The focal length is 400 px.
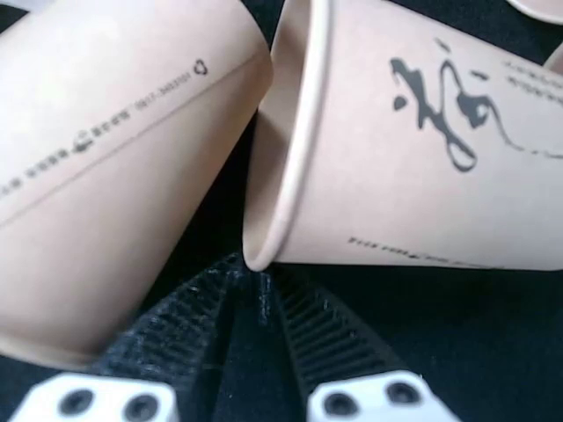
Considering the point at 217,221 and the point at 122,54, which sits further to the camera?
the point at 217,221

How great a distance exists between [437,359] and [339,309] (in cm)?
6.5

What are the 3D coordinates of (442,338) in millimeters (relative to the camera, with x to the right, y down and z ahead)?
(58, 47, 141)

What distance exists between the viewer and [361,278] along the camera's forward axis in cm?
14.1

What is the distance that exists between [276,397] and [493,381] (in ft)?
0.25

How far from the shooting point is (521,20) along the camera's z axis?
5.83 inches

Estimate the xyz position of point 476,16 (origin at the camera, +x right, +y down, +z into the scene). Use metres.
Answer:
(0.073, -0.070, 0.147)

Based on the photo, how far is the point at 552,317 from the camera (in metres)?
0.14

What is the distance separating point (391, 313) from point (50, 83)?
0.12 metres

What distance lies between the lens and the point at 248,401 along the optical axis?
0.14m

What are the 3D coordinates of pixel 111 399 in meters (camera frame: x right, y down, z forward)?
(-0.030, 0.035, 0.073)

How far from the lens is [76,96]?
82mm

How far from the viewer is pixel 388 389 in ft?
0.25

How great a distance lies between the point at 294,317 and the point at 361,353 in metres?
0.02

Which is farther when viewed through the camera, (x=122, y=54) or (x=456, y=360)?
(x=456, y=360)

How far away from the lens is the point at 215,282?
10.9 cm

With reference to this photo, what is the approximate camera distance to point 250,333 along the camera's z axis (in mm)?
138

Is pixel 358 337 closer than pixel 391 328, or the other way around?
pixel 358 337

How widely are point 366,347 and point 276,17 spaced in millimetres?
115

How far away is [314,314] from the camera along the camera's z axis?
10.0 cm

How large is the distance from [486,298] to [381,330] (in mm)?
39
